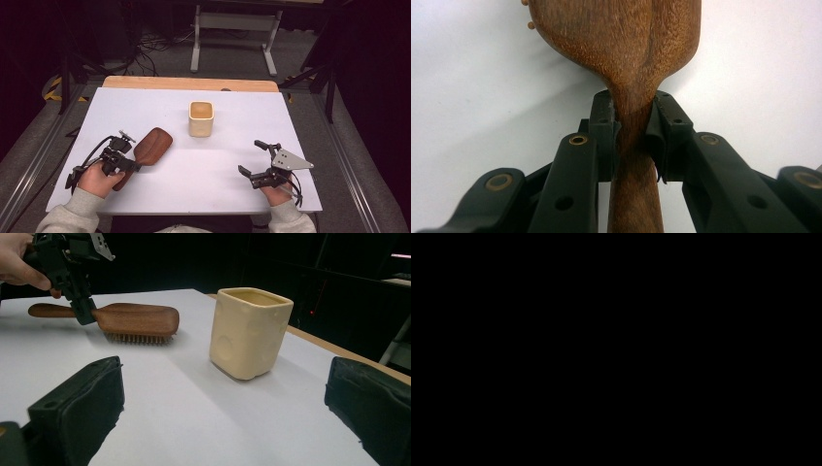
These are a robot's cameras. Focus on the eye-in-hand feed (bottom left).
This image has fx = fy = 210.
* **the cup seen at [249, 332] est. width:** 95 millimeters
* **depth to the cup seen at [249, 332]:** 252 millimeters
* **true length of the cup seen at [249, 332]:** 136 millimeters
